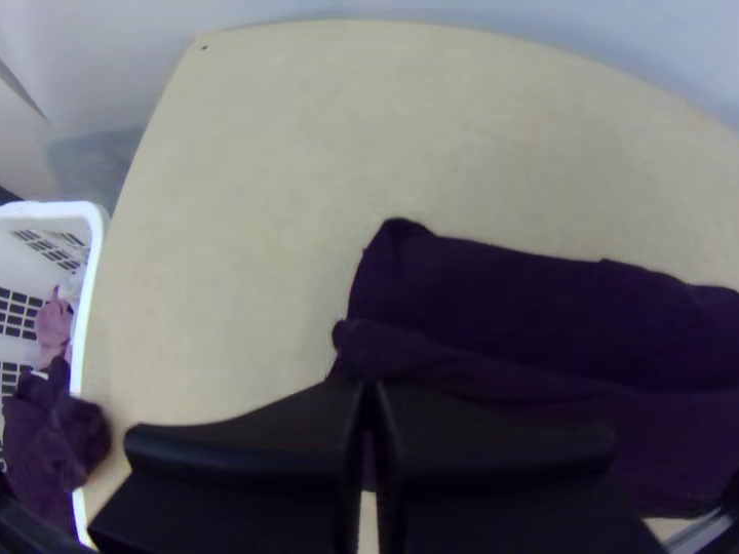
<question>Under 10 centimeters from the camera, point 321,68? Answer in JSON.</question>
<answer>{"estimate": false}</answer>
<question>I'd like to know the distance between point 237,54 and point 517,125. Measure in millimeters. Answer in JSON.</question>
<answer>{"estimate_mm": 264}</answer>
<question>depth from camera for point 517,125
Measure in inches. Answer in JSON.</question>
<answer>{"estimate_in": 9.4}</answer>
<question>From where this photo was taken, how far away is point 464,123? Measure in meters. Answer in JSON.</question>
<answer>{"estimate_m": 0.241}</answer>
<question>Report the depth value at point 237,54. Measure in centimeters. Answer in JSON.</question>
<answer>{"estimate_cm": 27.7}</answer>
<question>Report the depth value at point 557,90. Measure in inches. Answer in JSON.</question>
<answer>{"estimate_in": 9.8}</answer>
